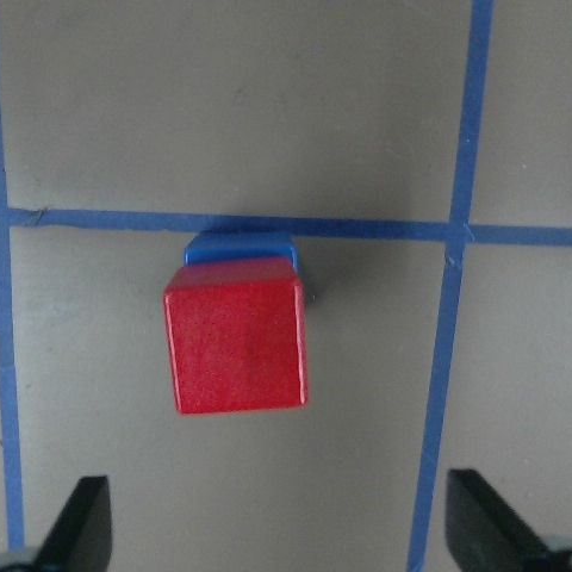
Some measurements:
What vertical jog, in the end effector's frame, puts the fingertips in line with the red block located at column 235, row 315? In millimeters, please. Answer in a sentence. In the gripper's own frame, the vertical correction needed to align with the red block located at column 235, row 315 is 45 millimeters up.
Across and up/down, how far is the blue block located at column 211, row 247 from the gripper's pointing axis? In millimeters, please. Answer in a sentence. The in-plane displacement from the gripper axis to the blue block located at column 211, row 247 amounts to 22 millimeters left and 68 millimeters up.
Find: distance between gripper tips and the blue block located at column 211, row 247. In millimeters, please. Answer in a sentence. The Euclidean distance from the gripper fingertips to the blue block located at column 211, row 247 is 114 millimeters.
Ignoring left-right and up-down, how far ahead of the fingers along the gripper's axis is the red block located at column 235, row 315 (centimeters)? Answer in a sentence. Depth-wise, along the approach, the red block located at column 235, row 315 lies in front of the fingers by 4.1 centimeters.
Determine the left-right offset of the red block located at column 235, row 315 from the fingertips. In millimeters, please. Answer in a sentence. The lateral offset of the red block located at column 235, row 315 from the gripper fingertips is 12 millimeters left.
